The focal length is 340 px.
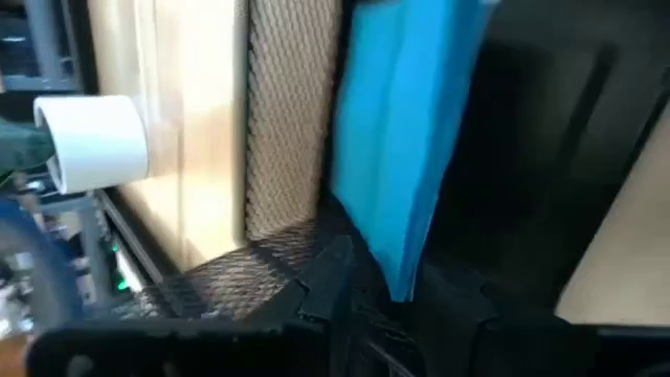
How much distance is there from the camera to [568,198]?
4.04 inches

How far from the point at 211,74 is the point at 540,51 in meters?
0.203

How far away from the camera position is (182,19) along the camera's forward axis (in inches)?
9.64

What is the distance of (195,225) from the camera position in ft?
1.022

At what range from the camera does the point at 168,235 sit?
0.370m

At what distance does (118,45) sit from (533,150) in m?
0.404

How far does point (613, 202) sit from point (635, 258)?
0.017m

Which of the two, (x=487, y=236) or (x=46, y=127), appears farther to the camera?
(x=46, y=127)

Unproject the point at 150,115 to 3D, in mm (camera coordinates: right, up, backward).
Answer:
(-184, 75, -331)

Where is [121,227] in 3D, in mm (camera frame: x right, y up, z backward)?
(-269, -44, -418)

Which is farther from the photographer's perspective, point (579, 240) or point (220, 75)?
point (220, 75)

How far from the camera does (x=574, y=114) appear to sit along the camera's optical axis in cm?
9.6

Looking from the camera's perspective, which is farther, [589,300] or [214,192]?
[214,192]

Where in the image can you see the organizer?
[278,115]

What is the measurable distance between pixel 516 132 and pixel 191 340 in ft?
0.354

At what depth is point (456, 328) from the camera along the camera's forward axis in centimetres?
6.2

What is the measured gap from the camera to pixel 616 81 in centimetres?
8.8

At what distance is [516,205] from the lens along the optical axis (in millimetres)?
113
